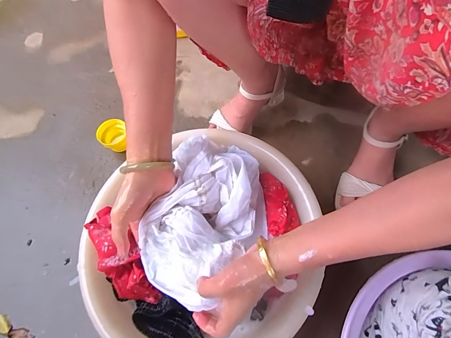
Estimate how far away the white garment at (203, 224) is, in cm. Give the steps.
Edges: (241, 149), (171, 297)
Real span ≈ 22.4 cm
Span in pixels = √((241 − 171)² + (297 − 149)²) = 164 px
Focal length ≈ 280 px
Depth = focal length × real span / span in pixels = 280 × 22.4 / 164 = 38.2 cm
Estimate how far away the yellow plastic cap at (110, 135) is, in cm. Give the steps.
Edges: (115, 118), (115, 152)
Real span ≈ 7.0 cm
Span in pixels = 152 − 118 = 34 px
Depth = focal length × real span / span in pixels = 280 × 7.0 / 34 = 57.6 cm
